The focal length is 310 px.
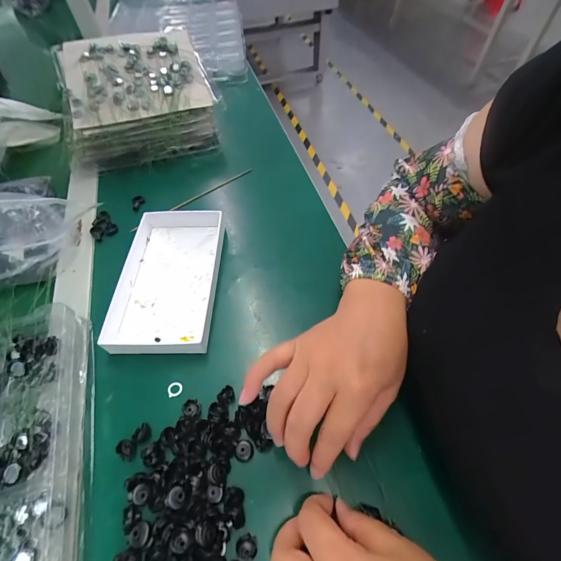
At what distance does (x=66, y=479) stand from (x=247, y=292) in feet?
0.726

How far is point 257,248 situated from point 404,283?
20.1cm

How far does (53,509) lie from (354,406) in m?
0.238

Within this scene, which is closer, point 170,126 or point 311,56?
point 170,126

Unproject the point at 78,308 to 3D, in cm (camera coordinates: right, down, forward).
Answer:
(-23.3, 3.2, 36.2)

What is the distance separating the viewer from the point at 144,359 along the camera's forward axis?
0.310 meters

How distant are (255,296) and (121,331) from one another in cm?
14.5

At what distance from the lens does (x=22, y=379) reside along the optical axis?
11.11 inches

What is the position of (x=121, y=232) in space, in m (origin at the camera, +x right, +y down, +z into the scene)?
(-0.210, -0.063, 0.414)

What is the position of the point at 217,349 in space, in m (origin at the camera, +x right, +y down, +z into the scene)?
(-0.063, 0.069, 0.314)

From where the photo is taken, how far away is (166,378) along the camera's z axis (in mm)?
299

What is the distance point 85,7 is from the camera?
0.662m

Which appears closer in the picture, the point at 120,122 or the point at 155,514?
the point at 155,514

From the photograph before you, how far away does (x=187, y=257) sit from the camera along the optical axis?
1.253 ft

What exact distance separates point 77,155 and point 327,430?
494mm

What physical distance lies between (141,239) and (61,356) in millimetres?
162

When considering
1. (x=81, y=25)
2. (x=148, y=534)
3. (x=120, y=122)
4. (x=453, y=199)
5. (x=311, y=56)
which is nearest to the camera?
(x=148, y=534)

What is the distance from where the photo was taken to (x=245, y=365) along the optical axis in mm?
309

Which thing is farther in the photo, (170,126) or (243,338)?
(170,126)

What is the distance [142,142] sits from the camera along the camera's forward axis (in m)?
0.464

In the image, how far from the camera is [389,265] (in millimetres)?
272

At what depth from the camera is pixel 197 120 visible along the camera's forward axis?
0.466 m

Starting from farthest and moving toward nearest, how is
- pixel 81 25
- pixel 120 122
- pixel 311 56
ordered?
pixel 311 56 → pixel 81 25 → pixel 120 122
